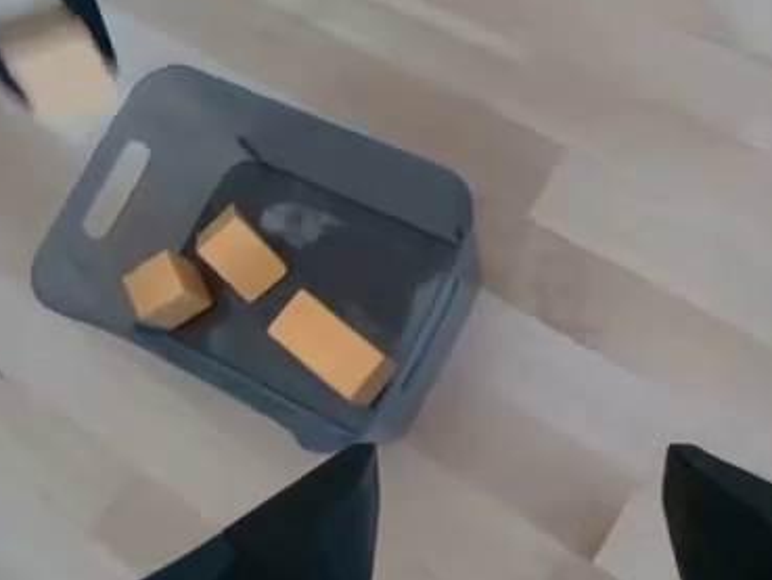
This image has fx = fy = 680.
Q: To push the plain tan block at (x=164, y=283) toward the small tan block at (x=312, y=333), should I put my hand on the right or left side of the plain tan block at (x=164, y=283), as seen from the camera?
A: left
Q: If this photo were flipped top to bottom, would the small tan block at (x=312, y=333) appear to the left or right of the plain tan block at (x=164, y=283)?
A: right
